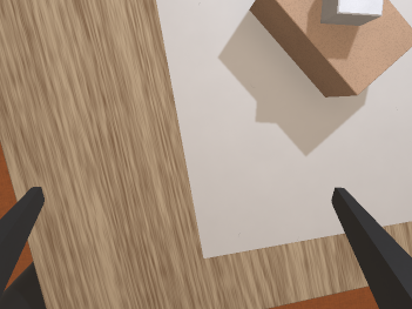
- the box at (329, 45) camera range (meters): 0.360
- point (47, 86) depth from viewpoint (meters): 0.430
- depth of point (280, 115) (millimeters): 454
